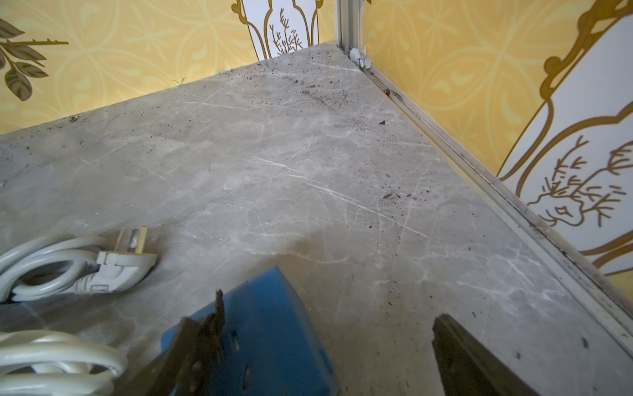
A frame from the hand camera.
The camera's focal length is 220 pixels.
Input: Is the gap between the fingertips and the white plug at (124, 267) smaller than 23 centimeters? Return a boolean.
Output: true
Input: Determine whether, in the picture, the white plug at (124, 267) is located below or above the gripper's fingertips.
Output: above
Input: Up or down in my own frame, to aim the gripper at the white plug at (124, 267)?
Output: down
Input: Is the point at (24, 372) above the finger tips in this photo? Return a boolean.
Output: false
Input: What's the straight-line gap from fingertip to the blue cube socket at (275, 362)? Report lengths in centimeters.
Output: 2.3
